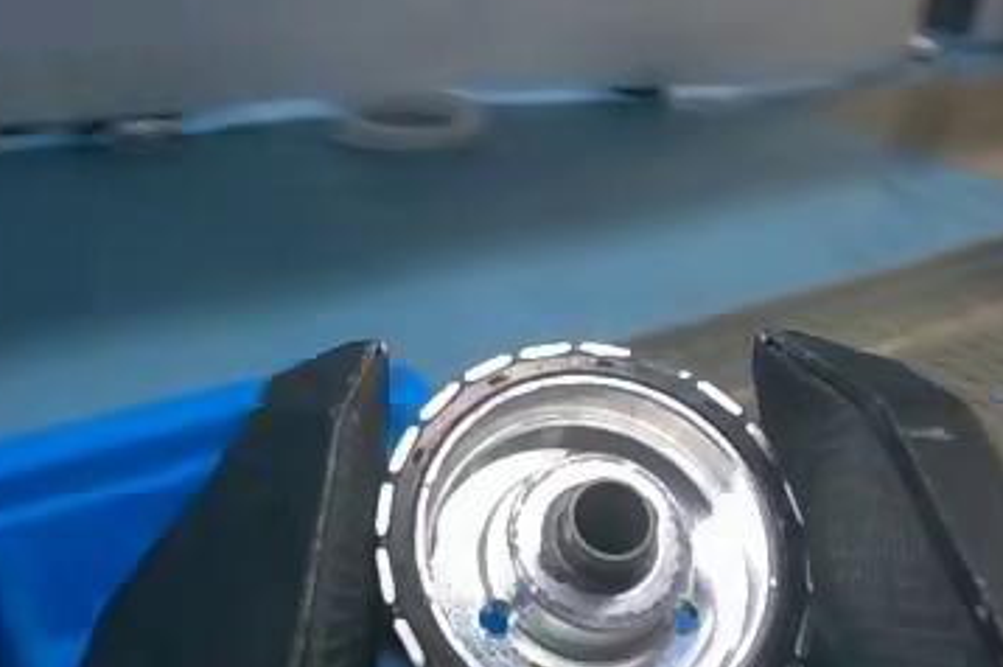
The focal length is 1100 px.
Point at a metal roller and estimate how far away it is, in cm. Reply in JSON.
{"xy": [592, 561], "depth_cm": 8.5}
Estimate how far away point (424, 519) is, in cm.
9.0
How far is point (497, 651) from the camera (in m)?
0.085
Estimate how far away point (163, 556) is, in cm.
7.0
